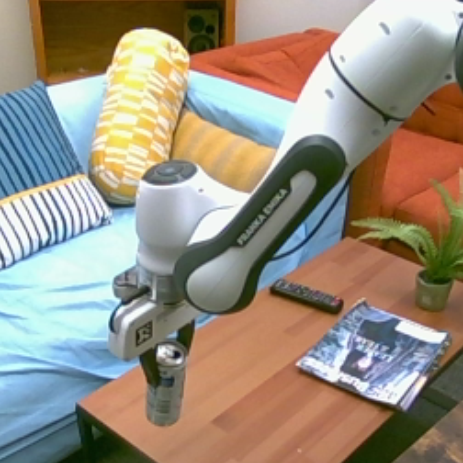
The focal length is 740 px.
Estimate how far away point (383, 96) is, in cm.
73.2
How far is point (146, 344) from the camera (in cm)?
101.1
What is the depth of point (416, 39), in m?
0.70
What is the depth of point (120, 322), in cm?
96.7
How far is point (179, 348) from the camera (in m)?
1.12
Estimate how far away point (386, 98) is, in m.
0.73
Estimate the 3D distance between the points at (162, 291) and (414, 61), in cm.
42.6
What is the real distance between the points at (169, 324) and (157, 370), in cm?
8.4
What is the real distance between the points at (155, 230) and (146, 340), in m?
0.17
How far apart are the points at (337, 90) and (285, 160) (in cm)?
8.6
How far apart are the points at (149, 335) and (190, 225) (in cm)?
17.7
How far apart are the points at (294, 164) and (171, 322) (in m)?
0.35
